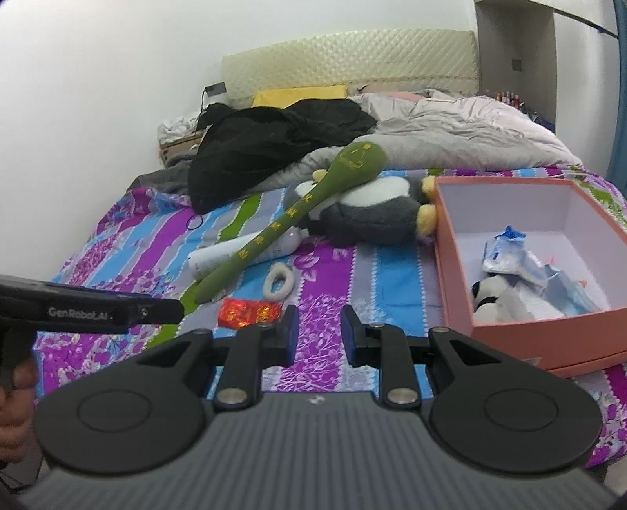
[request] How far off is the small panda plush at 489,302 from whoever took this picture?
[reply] Roughly 313 millimetres from the viewpoint.
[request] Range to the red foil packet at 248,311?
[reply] About 436 millimetres.
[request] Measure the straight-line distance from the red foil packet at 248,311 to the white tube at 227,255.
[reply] About 132 millimetres, straight-line.
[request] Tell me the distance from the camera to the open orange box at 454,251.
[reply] 317 millimetres, roughly.
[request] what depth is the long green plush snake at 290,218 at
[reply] Estimated at 512 millimetres.
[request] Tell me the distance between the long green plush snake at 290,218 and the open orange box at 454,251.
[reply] 292 millimetres
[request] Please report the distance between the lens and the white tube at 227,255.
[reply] Around 519 millimetres.
